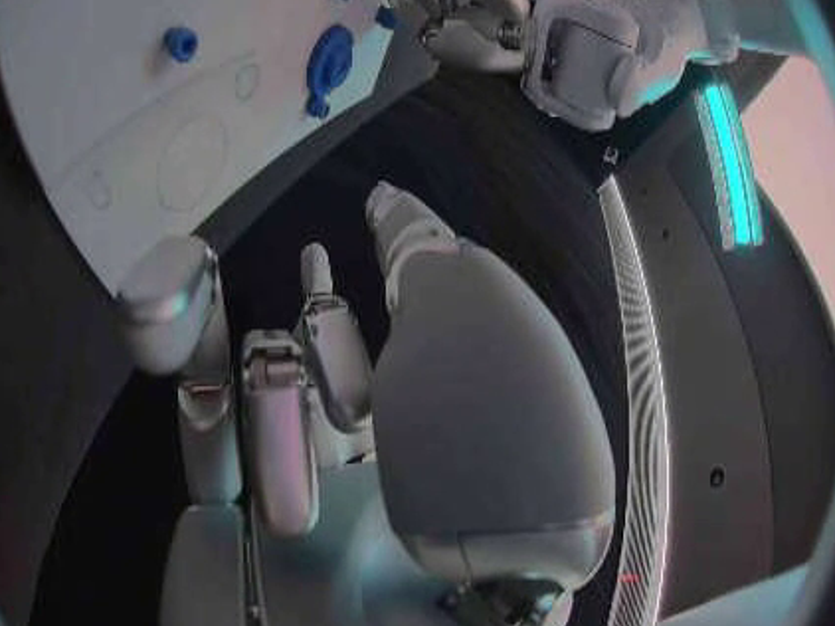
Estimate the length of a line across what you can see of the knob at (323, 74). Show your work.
True span ≈ 7.8 cm
Endpoints: (305, 110), (346, 29)
Span in pixels = √((346 − 305)² + (110 − 29)²) = 91 px
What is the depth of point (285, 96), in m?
0.204
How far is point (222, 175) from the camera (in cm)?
18.9
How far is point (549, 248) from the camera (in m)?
1.205
